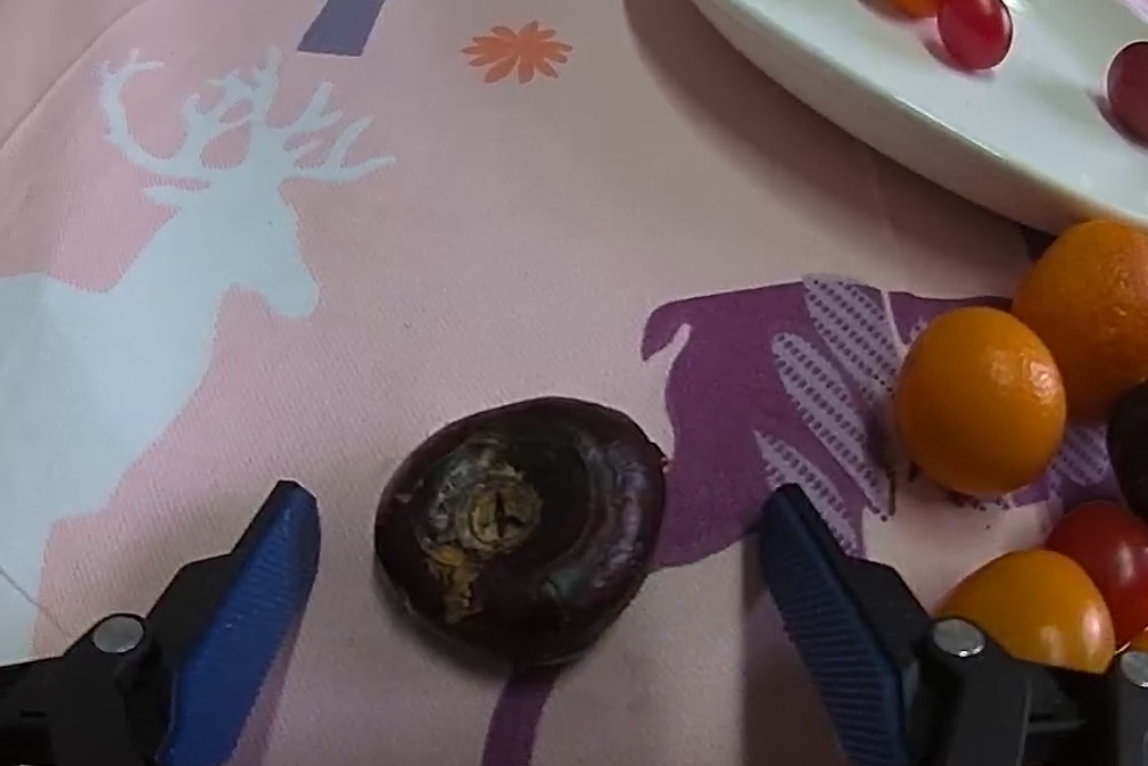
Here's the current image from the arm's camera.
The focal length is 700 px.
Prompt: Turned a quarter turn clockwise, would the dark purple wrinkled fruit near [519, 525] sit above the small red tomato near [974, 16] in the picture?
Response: Yes.

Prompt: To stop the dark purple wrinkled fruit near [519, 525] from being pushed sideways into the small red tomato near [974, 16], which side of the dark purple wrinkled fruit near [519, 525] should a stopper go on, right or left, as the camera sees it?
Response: Right.

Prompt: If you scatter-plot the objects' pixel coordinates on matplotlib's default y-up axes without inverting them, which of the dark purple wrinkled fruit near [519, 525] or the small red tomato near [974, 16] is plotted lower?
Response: The small red tomato.

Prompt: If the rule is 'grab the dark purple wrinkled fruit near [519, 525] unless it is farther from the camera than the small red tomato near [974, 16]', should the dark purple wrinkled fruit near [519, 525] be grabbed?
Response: Yes.

